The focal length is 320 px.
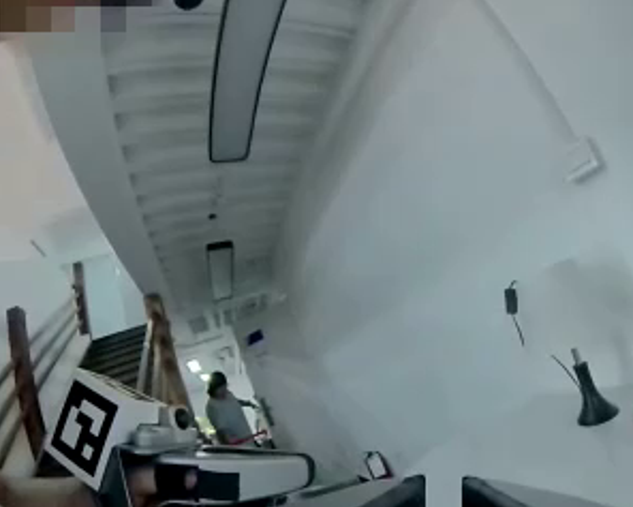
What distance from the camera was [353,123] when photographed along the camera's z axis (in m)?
1.592

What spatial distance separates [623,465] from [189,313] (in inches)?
167.12

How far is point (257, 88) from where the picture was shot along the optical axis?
133.9 cm

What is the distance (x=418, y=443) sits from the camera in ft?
4.863

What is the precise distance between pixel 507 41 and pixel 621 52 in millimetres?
336

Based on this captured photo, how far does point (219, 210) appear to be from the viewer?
8.559 ft

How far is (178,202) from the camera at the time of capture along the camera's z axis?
92.44 inches

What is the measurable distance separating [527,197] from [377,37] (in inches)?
40.19

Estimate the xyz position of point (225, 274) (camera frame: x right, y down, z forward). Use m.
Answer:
(-0.779, 0.168, 2.928)

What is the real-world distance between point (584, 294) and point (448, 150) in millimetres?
708

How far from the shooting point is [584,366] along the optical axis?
48.2cm

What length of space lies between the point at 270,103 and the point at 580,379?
75.44 inches

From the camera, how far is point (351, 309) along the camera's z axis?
1941mm

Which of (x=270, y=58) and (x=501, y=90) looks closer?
(x=501, y=90)

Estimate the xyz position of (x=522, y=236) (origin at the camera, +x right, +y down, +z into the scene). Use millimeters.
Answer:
(556, -70, 776)

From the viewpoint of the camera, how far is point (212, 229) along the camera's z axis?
2.793 meters

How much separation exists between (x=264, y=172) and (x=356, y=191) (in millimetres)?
920

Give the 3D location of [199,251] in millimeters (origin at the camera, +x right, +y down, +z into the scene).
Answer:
(-1019, -36, 3004)

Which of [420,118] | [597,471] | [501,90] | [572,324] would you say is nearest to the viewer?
[597,471]

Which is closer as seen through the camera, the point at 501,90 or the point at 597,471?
the point at 597,471

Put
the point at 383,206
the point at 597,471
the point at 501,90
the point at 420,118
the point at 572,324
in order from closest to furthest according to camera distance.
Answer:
the point at 597,471 → the point at 572,324 → the point at 501,90 → the point at 420,118 → the point at 383,206

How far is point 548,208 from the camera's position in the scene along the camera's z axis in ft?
2.264

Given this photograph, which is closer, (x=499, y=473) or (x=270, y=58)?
(x=499, y=473)
